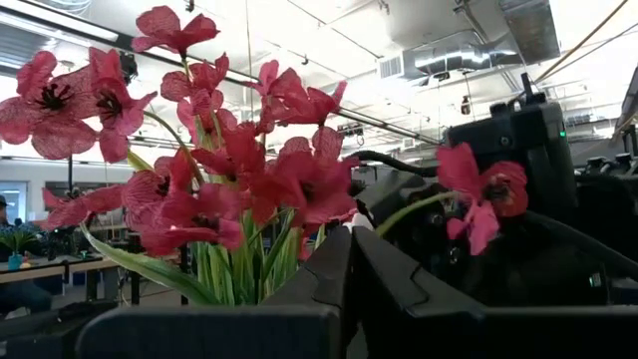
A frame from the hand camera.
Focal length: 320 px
Query: What's the depth to point (x=26, y=296)?
Result: 2.464 m
Query: Length of the straight line joining point (x=26, y=296) and point (x=542, y=109)?
Result: 3.441 m
Query: Roughly how far is point (x=10, y=263) from point (x=558, y=198) in the actual scene?
Result: 2.757 m
Query: distance from camera to point (x=542, y=109)?
Result: 0.171 m
Query: How much farther than point (x=374, y=270) is point (x=508, y=149) from the camera?
Result: 0.104 m
Query: Hey, which is nearer the camera, point (x=10, y=263) or point (x=543, y=181)?
Result: point (x=543, y=181)
